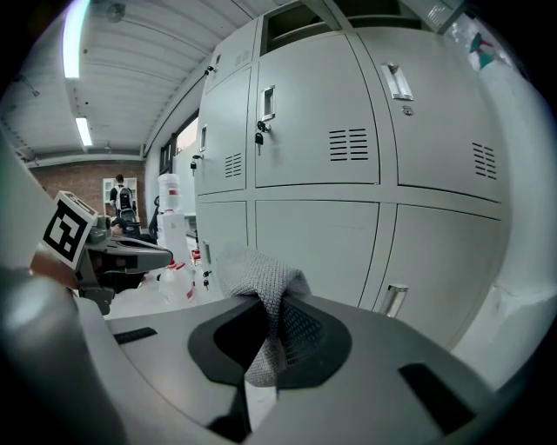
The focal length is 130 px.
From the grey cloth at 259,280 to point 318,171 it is 22.5 cm.
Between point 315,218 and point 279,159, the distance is 15.3 cm.
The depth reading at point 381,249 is 19.8 cm.
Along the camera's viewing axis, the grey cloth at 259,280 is 9.7 cm out.
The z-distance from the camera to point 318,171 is 24.0 cm.
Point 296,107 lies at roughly 23.7 cm from the camera.
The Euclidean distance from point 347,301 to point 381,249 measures 13.2 cm.
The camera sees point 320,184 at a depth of 24.1 cm.
